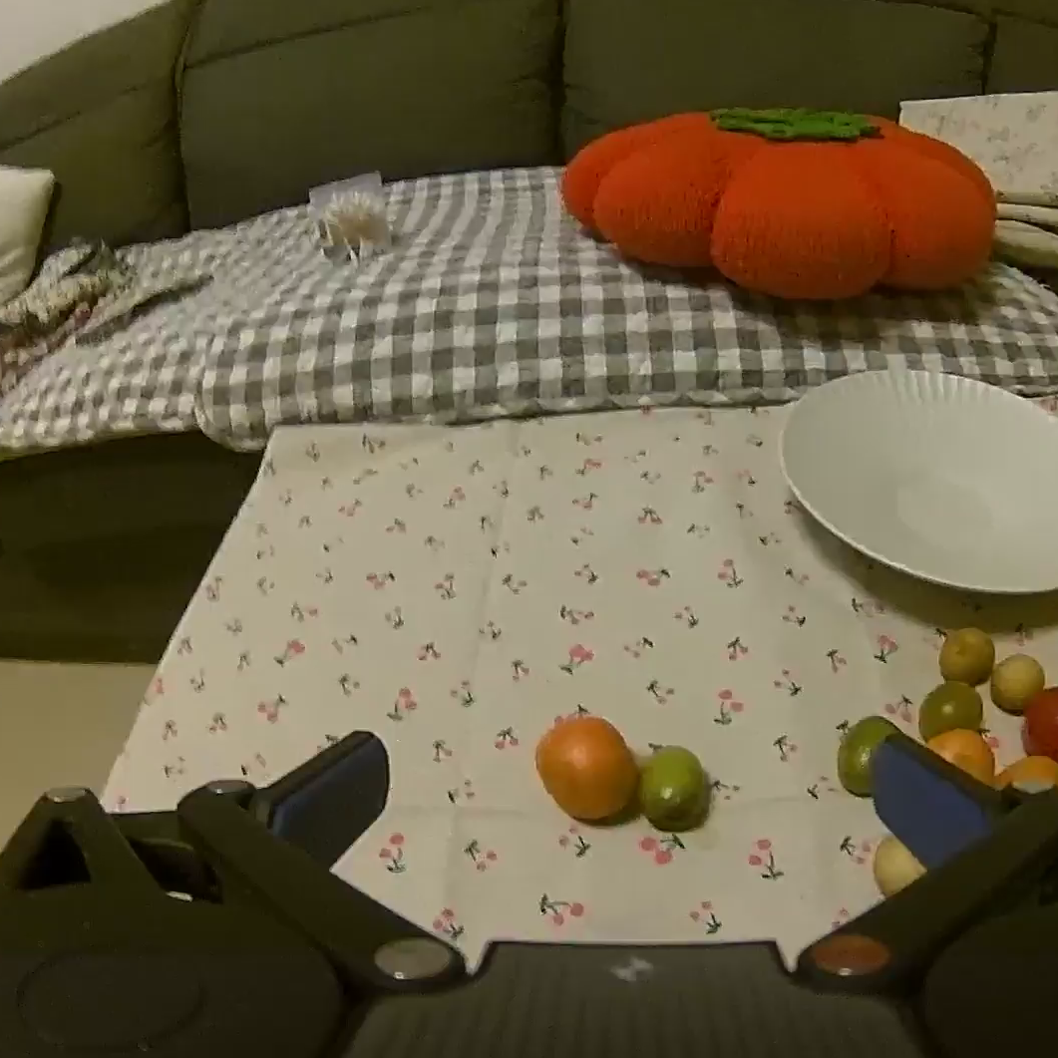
Does nudging the green fruit near (952, 706) toward the left edge of the picture mean closing in on the orange fruit near (587, 769) sideways?
1: no
2: yes
-> 2
If this photo were mirrored left-to-right, would the green fruit near (952, 706) appear on the left or right of the orange fruit near (587, 769)?
1: right
2: left
-> 2
If the robot was trying to centre the white ribbed plate near (952, 482), did its aim overshoot to the right?
1: no
2: yes
-> 1
